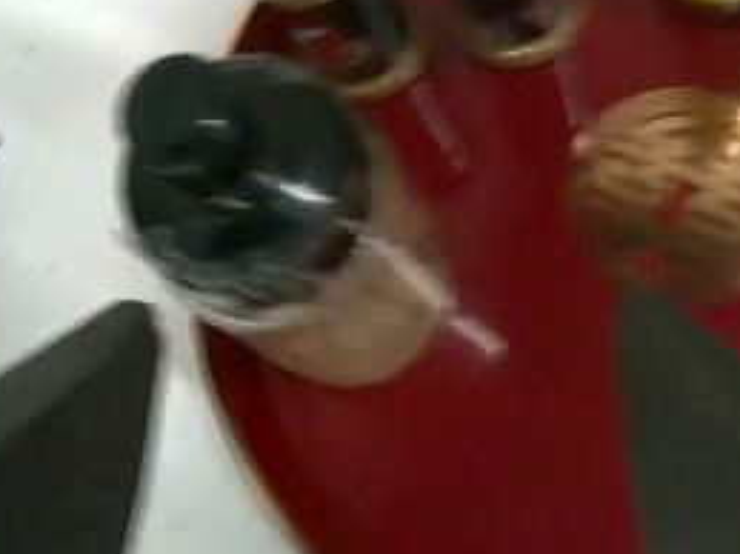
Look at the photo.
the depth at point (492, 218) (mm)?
353 mm

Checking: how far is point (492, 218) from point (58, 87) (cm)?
17 cm

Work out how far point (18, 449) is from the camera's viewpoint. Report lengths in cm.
10 cm

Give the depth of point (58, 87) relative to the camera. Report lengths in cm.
41 cm

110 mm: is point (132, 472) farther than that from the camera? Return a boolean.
true

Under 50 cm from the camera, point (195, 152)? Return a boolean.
true

